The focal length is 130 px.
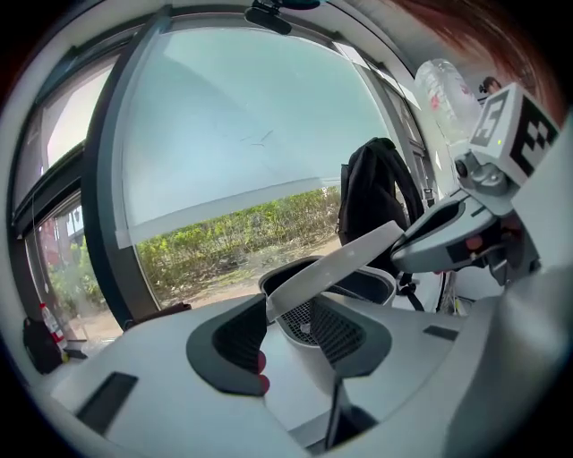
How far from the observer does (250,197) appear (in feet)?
1.343

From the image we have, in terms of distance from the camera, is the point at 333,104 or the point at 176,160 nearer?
the point at 176,160

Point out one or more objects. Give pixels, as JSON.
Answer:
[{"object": "container", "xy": [304, 322]}]

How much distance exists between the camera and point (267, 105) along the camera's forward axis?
425 millimetres

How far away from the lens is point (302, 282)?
0.091m

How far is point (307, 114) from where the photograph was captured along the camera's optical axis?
0.498m

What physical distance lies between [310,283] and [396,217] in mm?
502

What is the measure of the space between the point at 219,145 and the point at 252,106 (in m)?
0.213

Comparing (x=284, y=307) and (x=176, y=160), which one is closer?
(x=284, y=307)

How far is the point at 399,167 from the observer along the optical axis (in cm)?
30.2

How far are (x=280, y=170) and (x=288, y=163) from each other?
0.045 m

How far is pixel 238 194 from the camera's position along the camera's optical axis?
15.57 inches

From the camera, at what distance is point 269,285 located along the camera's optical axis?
296 mm

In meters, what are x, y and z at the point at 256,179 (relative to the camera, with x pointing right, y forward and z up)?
(-0.101, 0.417, 0.153)

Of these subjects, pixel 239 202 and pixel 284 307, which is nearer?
pixel 284 307

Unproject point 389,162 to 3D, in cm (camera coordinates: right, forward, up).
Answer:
(27.8, 29.7, 17.6)

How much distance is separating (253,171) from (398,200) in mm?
604

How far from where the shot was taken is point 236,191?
0.393 meters
